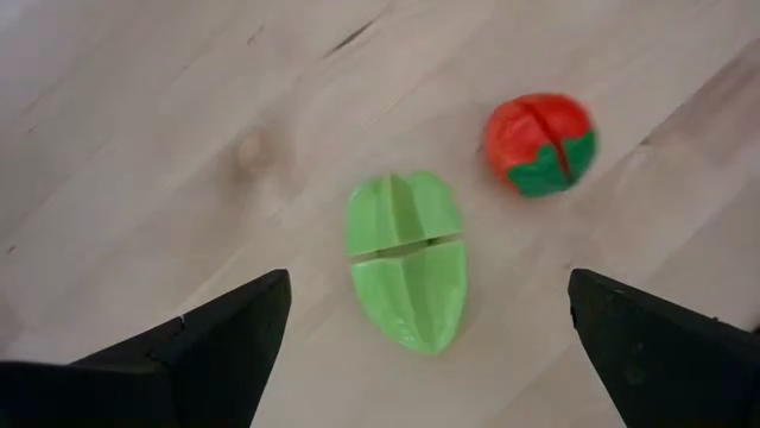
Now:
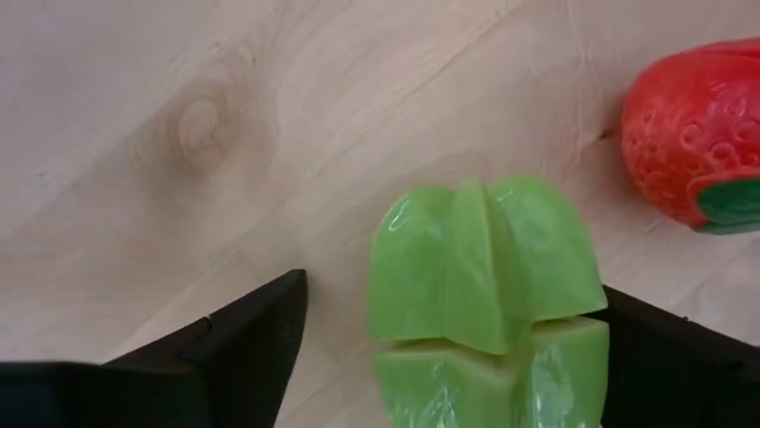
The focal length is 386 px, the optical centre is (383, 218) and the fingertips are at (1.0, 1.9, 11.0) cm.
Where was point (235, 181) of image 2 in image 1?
[273, 182]
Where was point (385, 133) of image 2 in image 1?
[356, 150]
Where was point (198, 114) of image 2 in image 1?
[249, 145]
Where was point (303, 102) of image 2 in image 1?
[309, 135]
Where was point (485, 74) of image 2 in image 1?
[412, 115]
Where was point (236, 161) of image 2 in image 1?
[273, 170]
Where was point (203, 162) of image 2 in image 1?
[254, 172]
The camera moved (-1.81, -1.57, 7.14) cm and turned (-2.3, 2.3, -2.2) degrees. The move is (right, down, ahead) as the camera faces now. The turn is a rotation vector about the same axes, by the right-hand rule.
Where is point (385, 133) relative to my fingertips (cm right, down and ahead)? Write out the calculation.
Match in image 1: (356, 150)
Lens distortion: small
Without the rotation = (356, 150) rotated by (2.3, -2.3, 2.2) degrees = (343, 132)
Parallax in x = 343 - 385 = -42 px
Pixels from centre = 343 - 383 = -40 px
Depth = (focal length * move right - pixels from centre * move ahead) / parallax = (386 * (-1.81) - (-40) * 7.14) / (-42) = (-698.66 - (-285.6)) / (-42) = -413.06 / (-42) = 9.8 cm
Right of the camera = (x - centre x) * depth / focal length = (385 - 383) * 9.8 / 386 = 0.1 cm
Down from the camera = (y - centre y) * depth / focal length = (133 - 218) * 9.8 / 386 = -2.2 cm
Offset = (right, down, depth) - fingertips = (0.1, -2.2, 9.8) - (1.0, 1.9, 11.0) = (-0.9, -4.1, -1.2) cm
Would the fingertips close on that exact spot? no
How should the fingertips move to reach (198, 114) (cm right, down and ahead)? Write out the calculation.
Match in image 1: (249, 145)
Lens distortion: small
Without the rotation = (249, 145) rotated by (2.3, -2.3, 2.2) degrees = (233, 122)
Parallax in x = 233 - 198 = 35 px
Pixels from centre = 233 - 383 = -150 px
Depth = (focal length * move right - pixels from centre * move ahead) / parallax = (386 * (-1.81) - (-150) * 7.14) / 35 = (-698.66 - (-1071)) / 35 = 372.34 / 35 = 10.6 cm
Right of the camera = (x - centre x) * depth / focal length = (198 - 383) * 10.6 / 386 = -5.1 cm
Down from the camera = (y - centre y) * depth / focal length = (114 - 218) * 10.6 / 386 = -2.9 cm
Offset = (right, down, depth) - fingertips = (-5.1, -2.9, 10.6) - (1.0, 1.9, 11.0) = (-6.1, -4.8, -0.4) cm
Would the fingertips close on that exact spot? no
